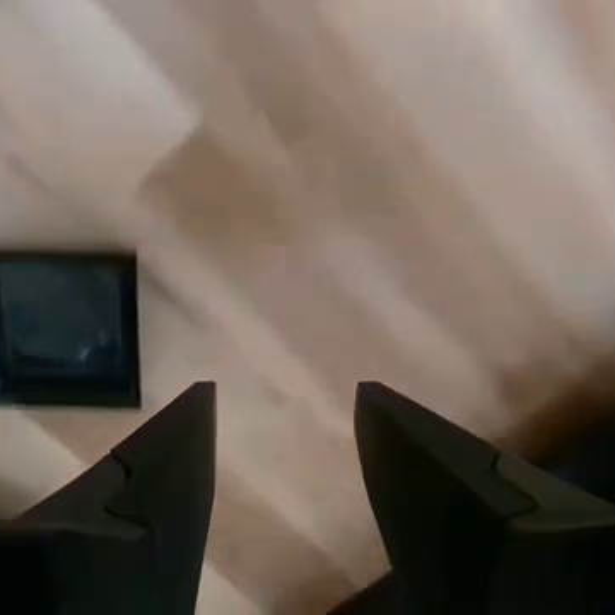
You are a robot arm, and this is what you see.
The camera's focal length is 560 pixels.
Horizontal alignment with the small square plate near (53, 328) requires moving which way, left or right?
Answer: Left, judging by the image.
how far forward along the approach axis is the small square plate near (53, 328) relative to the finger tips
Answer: Roughly 103 millimeters ahead of the tips.
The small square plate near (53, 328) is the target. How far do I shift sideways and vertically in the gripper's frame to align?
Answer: The gripper should go 84 millimeters to the left and 28 millimeters down.
